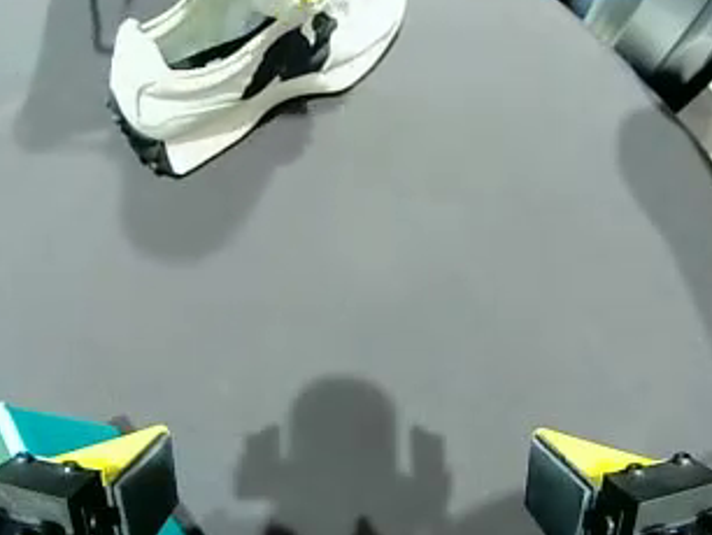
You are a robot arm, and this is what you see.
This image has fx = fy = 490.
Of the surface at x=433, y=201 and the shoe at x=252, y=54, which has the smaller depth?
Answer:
shoe at x=252, y=54
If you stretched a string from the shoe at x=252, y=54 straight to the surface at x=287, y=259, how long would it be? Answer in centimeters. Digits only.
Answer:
14.9
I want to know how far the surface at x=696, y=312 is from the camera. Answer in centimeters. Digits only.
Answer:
37.1
